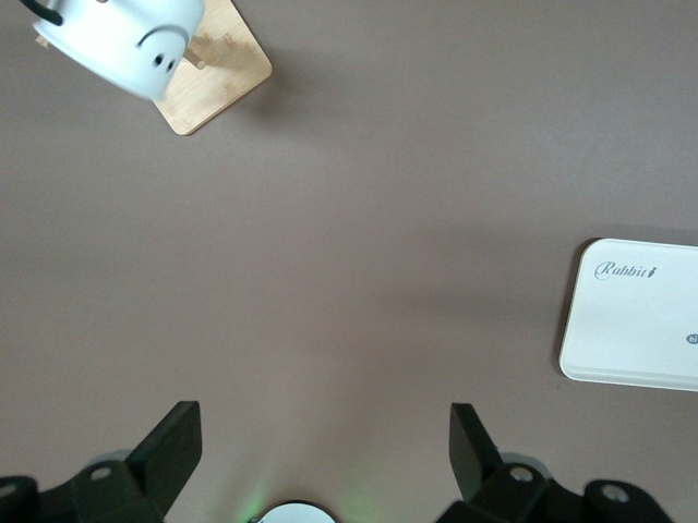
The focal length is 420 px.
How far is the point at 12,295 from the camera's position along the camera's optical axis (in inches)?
25.08

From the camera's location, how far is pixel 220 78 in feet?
1.82

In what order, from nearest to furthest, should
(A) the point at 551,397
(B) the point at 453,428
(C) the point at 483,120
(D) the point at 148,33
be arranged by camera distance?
(B) the point at 453,428 < (D) the point at 148,33 < (C) the point at 483,120 < (A) the point at 551,397

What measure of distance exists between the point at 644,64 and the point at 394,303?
461mm

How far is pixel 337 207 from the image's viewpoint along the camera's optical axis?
0.60 meters

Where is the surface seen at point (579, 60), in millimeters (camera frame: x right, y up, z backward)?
(300, 272, -552)

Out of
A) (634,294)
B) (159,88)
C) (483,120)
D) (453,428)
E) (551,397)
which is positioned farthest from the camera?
(551,397)

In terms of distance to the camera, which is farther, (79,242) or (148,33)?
(79,242)

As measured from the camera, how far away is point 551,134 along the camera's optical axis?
574mm

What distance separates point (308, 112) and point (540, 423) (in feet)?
1.94

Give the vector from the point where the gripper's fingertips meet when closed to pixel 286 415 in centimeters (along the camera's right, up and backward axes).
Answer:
(-9.5, -17.7, -51.0)

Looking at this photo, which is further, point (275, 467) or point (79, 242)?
point (275, 467)

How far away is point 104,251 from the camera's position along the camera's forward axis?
0.62m

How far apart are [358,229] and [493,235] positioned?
0.19 m

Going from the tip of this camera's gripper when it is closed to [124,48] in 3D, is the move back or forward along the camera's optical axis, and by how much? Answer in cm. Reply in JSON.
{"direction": "forward", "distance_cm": 12.6}

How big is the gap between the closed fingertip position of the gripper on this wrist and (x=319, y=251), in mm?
460

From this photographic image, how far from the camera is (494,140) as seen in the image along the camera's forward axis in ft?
1.89

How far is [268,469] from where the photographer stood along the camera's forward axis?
0.70m

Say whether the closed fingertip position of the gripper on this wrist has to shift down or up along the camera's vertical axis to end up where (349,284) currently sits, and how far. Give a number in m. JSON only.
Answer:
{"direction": "up", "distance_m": 0.035}

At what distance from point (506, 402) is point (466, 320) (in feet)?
0.50

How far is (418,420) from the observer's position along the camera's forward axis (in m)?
0.67

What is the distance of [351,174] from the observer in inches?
23.22

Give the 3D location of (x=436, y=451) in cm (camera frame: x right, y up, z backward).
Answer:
(13.7, -30.2, -68.4)

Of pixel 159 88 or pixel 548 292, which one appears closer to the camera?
pixel 159 88

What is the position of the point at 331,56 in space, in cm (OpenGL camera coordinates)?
(-2.8, 27.8, -55.7)

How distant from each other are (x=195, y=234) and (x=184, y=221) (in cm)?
2.4

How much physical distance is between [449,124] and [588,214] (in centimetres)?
23.6
